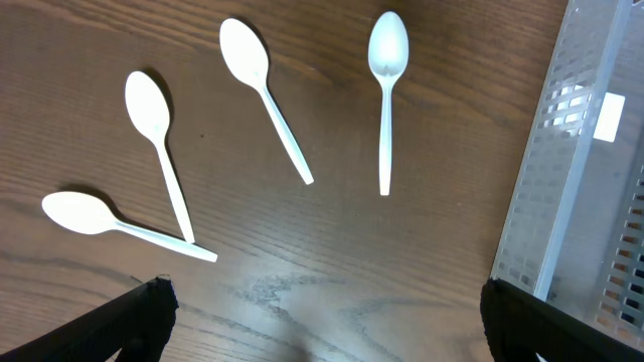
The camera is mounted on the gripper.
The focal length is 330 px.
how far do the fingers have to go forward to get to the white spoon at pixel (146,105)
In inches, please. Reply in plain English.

Depth-wise, along the approach, the white spoon at pixel (146,105) lies in front of the fingers by 9.3 inches.

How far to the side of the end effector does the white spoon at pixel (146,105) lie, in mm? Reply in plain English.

The left-right offset of the white spoon at pixel (146,105) with respect to the end effector is 168 millimeters left.

